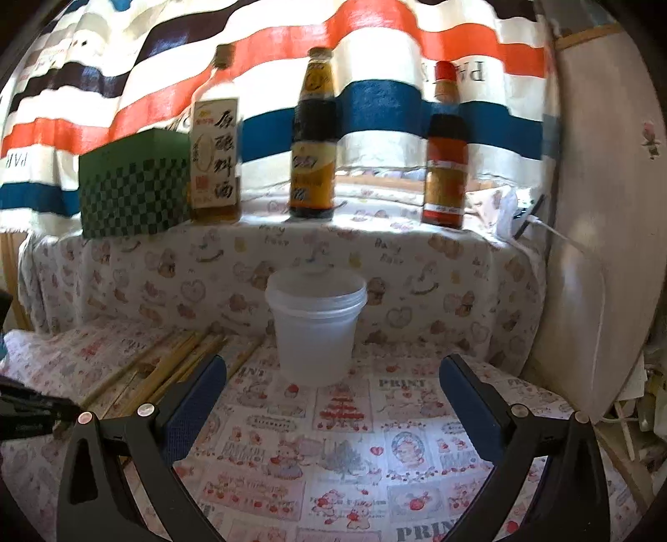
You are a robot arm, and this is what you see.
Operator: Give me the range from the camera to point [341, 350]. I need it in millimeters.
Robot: I'd say 241 millimeters.
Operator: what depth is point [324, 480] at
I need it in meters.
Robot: Looks like 0.146 meters.
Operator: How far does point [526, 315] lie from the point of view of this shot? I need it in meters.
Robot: Point [526, 315] sits about 0.305 meters away.
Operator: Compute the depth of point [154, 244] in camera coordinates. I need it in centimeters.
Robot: The depth is 27.2 centimeters.
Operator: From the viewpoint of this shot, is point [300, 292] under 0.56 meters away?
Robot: yes
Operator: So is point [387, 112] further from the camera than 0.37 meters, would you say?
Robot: no
